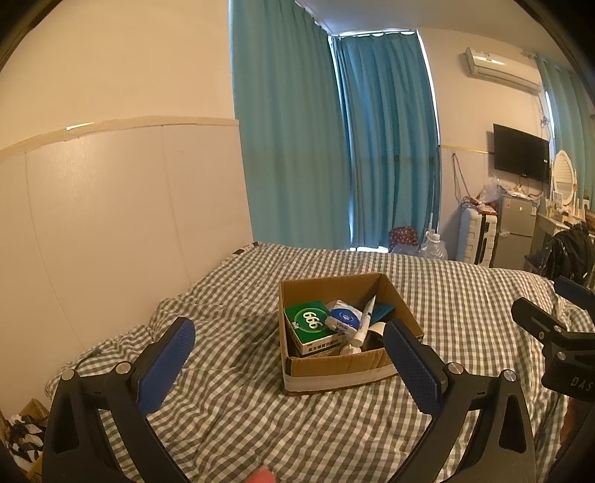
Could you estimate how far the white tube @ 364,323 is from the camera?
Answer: About 35.3 cm.
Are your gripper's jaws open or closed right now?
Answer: Wide open.
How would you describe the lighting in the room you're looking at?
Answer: Fairly dim, with a warm tint.
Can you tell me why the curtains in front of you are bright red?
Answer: They aren't red; they're teal blue.
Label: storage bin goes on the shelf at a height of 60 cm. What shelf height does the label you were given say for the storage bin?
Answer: The label says the storage bin goes at a height of 60 cm.
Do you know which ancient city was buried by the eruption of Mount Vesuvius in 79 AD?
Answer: Pompeii was buried by that eruption, along with nearby towns such as Herculaneum.
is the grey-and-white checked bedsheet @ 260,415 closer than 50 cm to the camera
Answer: Yes.
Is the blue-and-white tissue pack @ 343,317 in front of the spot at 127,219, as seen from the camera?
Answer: Yes.
